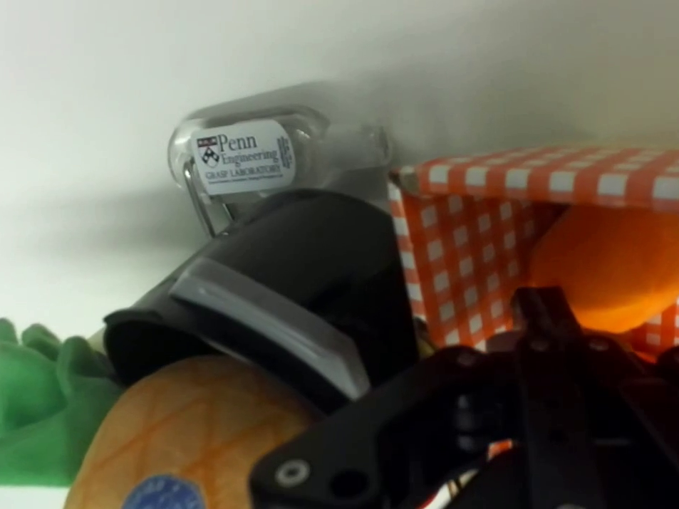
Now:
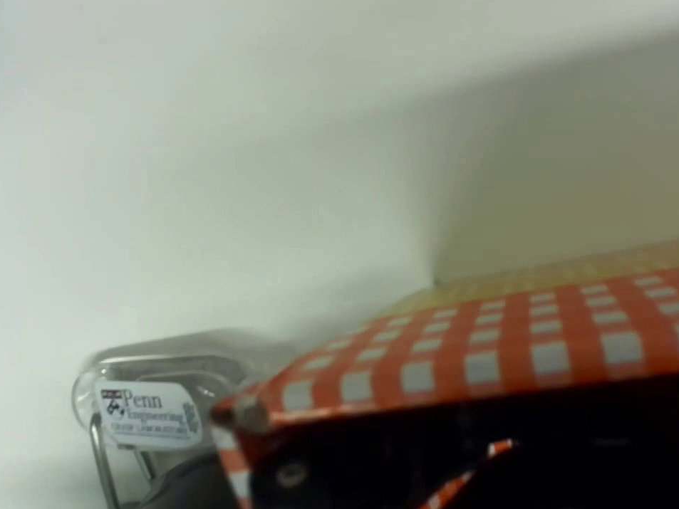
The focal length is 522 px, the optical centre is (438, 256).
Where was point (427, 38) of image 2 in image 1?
out of view
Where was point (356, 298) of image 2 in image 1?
[449, 55]
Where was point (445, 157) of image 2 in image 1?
out of view
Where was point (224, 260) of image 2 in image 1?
[322, 6]
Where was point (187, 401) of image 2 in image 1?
[281, 136]
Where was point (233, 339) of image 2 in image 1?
[322, 96]
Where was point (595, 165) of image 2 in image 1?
out of view
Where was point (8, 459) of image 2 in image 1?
[93, 215]
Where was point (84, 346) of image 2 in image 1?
[174, 97]
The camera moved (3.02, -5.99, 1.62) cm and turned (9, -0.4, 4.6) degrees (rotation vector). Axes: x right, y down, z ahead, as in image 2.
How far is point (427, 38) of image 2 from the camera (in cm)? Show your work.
In image 1: out of view, so can't triangulate
Depth ≈ 15.6 cm
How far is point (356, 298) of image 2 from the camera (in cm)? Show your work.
In image 1: (449, 55)
Lens distortion: small
Without the rotation = (449, 55) rotated by (-9, 0.4, -4.6) degrees = (440, 144)
Shift in y = 144 - 298 = -154 px
Pixels from centre = 144 - 256 = -112 px
Depth = (focal length * move down - pixels from centre * move ahead) / shift = (522 * (-5.99) - (-112) * 1.62) / (-154) = (-3126.78 - (-181.44)) / (-154) = -2945.34 / (-154) = 19.1 cm
